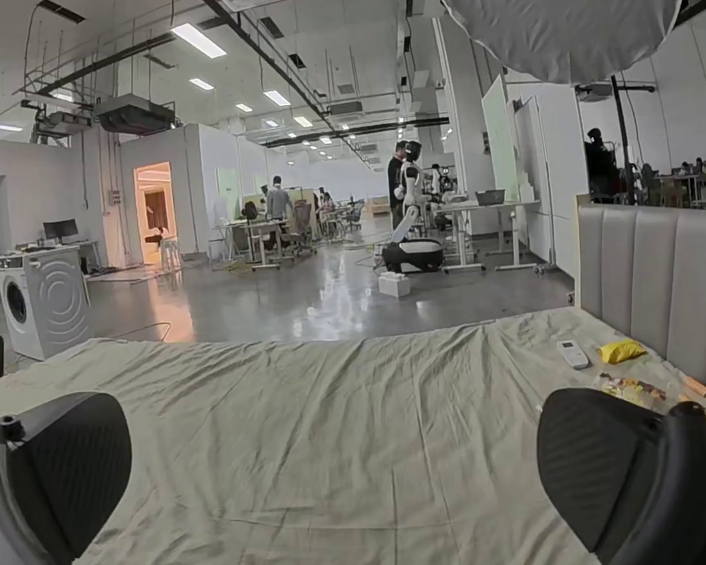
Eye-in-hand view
**ok so the surface at <295, 272> and the surface at <198, 37>, which one is further away from the camera in this shot**
the surface at <295, 272>

**ok so the surface at <496, 171> and the surface at <213, 271>, which one is further away from the camera in this shot**
the surface at <213, 271>

**ok so the surface at <526, 143> and the surface at <562, 163>, which one is further away from the camera in this shot**
the surface at <526, 143>

**how far away is the surface at <525, 40> from the camera in this shot
Report lengths in m.**
approximately 0.96 metres

